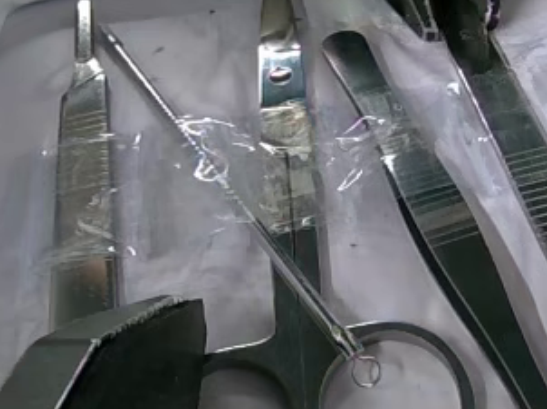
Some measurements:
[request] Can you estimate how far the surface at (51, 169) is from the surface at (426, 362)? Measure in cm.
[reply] Around 8.8 centimetres.
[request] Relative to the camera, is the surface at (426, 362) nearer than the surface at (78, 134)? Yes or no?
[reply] Yes.
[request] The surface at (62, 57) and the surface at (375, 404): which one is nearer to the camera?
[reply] The surface at (375, 404).
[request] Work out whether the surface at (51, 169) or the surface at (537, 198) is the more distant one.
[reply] The surface at (51, 169).
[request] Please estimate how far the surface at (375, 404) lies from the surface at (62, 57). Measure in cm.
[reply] Around 12.1 centimetres.
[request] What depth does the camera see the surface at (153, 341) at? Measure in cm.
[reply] Around 8.8 centimetres.
